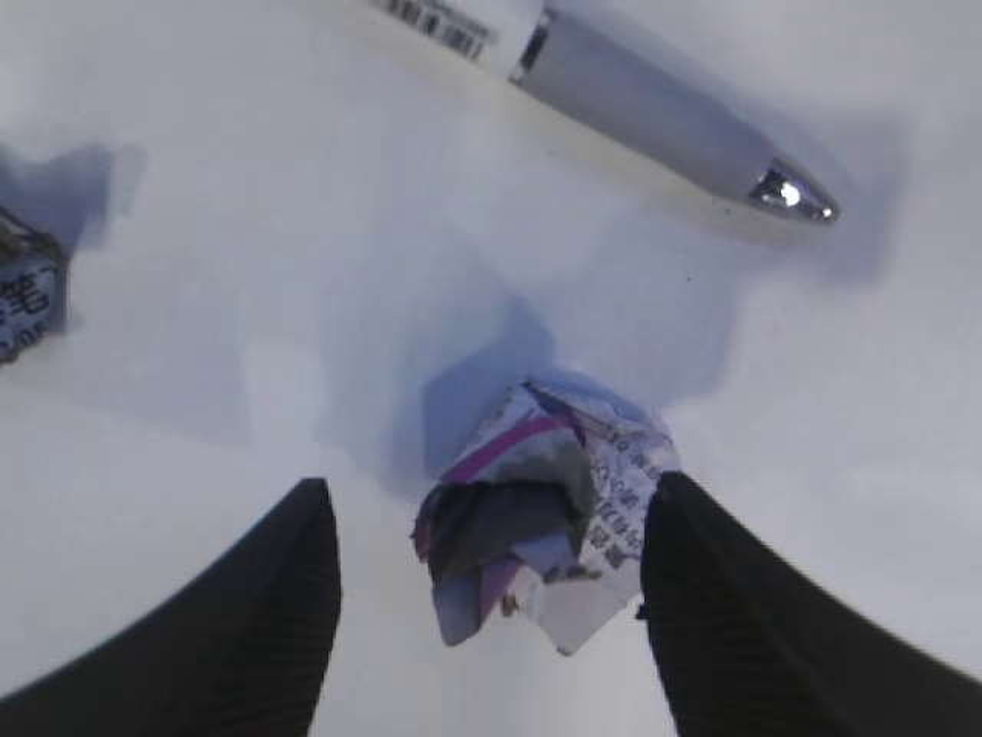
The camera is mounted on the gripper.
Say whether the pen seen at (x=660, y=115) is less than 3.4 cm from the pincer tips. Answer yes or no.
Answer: No.
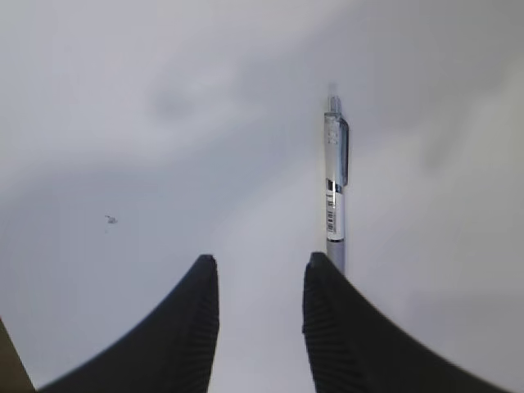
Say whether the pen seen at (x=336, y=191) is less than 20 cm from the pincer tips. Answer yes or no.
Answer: Yes.
